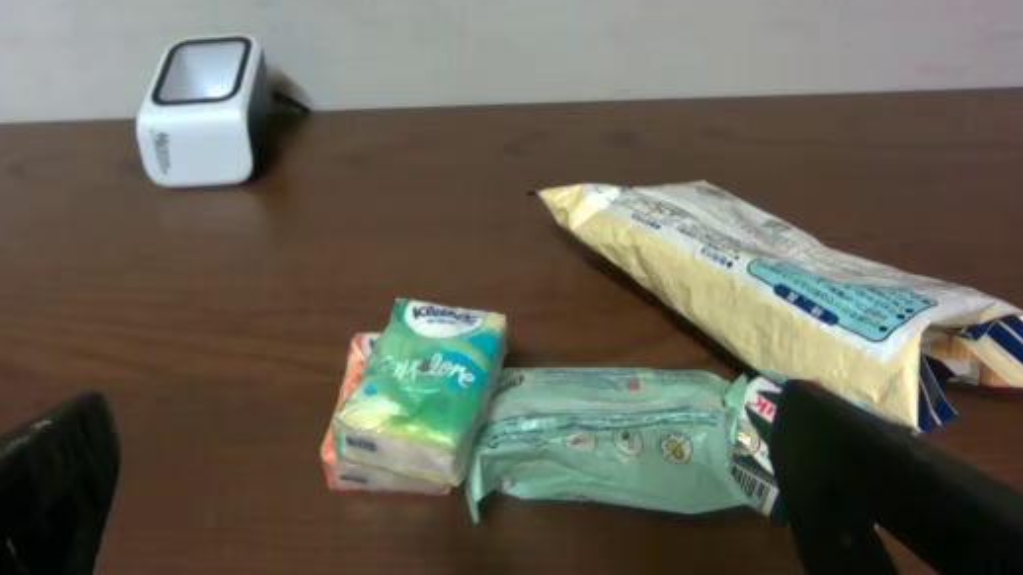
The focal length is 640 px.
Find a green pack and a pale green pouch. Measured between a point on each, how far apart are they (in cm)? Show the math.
Green pack: pixel (407, 419), depth ≈ 24.0 cm
Pale green pouch: pixel (609, 435), depth ≈ 24.9 cm
Offset in the image plane ≈ 7.9 cm
Depth offset = 24.9 - 24.0 = 0.9 cm
Total distance = √(offset in the image plane² + depth offset²) = √(7.9² + 0.9²) = 8.0 cm
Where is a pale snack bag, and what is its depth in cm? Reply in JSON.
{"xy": [824, 317], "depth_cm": 24.6}
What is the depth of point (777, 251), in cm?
30.8
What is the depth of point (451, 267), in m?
0.400
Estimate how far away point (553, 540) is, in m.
0.248
